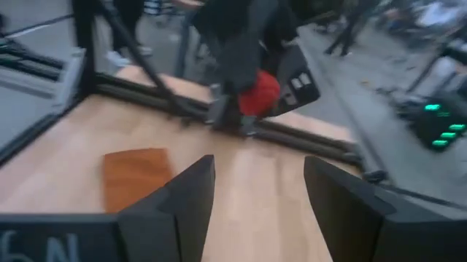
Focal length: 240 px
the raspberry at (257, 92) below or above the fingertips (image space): above
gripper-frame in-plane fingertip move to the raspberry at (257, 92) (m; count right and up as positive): 0.004, 0.026
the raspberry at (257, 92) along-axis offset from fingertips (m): 0.050
